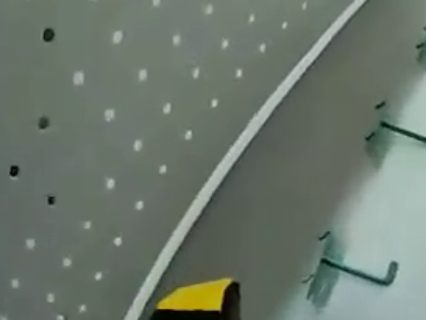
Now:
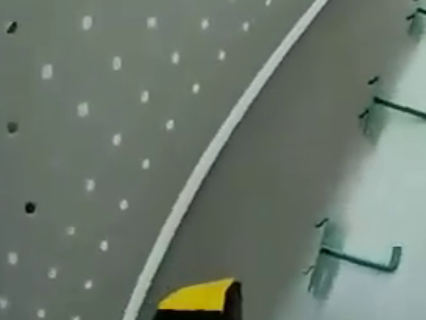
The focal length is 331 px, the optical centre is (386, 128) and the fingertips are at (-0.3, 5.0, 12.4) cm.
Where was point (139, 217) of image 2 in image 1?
[153, 219]
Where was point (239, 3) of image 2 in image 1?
[257, 26]
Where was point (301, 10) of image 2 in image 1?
[314, 38]
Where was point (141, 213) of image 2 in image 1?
[155, 215]
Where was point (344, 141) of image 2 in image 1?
[347, 165]
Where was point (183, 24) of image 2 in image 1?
[205, 42]
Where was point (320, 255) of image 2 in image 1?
[320, 265]
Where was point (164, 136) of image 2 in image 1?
[182, 145]
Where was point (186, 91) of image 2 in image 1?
[205, 105]
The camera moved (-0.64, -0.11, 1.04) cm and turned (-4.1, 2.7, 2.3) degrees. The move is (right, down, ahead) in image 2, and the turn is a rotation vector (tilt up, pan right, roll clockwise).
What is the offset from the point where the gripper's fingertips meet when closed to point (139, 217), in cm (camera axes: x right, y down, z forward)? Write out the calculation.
Same point in image 1: (153, 219)
Lens distortion: too large to triangulate
Estimated depth ~ 14.1 cm
Right of the camera ~ -13.7 cm
Down from the camera ~ 4.9 cm
From the fingertips = (right, down, depth) - fingertips = (-13.7, 4.9, 14.1) - (-0.3, 5.0, 12.4) = (-13.4, -0.1, 1.7) cm
If I closed now, would that point be between the fingertips? no
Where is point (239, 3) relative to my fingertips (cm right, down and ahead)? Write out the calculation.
Same point in image 1: (257, 26)
Lens distortion: too large to triangulate
Estimated depth ~ 17.6 cm
Right of the camera ~ -8.9 cm
Down from the camera ~ -7.6 cm
From the fingertips = (right, down, depth) - fingertips = (-8.9, -7.6, 17.6) - (-0.3, 5.0, 12.4) = (-8.6, -12.6, 5.2) cm
If I closed now, would that point be between the fingertips? no
